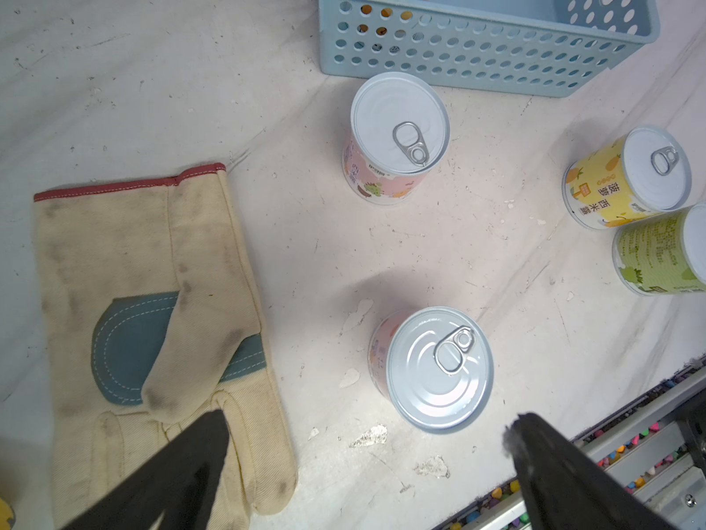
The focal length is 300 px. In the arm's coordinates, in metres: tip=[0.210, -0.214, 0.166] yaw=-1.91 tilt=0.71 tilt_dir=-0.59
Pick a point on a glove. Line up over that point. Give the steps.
Glove: pixel (140, 298)
Spot straight below the gripper: (336, 371)
Offset right in the picture ≈ -0.139 m
Offset up in the picture ≈ 0.052 m
Picture right, in the arm's axes = (cos(yaw), sin(yaw)) = (cos(-1.91), sin(-1.91)) = (-0.333, -0.943)
Picture up, in the arm's axes = (-sin(yaw), cos(yaw)) = (0.943, -0.333)
Move = offset right * picture right + offset up * picture up = -0.139 * (-0.333, -0.943) + 0.052 * (0.943, -0.333) = (0.095, 0.114) m
New position = tip + move = (0.210, -0.214) + (0.095, 0.114) = (0.305, -0.100) m
Length of the move = sqrt(0.095^2 + 0.114^2) = 0.148 m
Lined up before the move (within 0.02 m)? 0.148 >= 0.02, so no
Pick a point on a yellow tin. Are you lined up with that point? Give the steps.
Yellow tin: pixel (621, 184)
Spot straight below the gripper: (336, 371)
Offset right in the picture ≈ 0.237 m
Offset up in the picture ≈ 0.143 m
Picture right, in the arm's axes = (cos(yaw), sin(yaw)) = (cos(-1.91), sin(-1.91)) = (-0.333, -0.943)
Picture up, in the arm's axes = (-sin(yaw), cos(yaw)) = (0.943, -0.333)
Move = offset right * picture right + offset up * picture up = 0.237 * (-0.333, -0.943) + 0.143 * (0.943, -0.333) = (0.056, -0.271) m
New position = tip + move = (0.210, -0.214) + (0.056, -0.271) = (0.266, -0.485) m
Length of the move = sqrt(0.056^2 + (-0.271)^2) = 0.277 m
Lined up (within 0.02 m)? 0.277 >= 0.02, so no
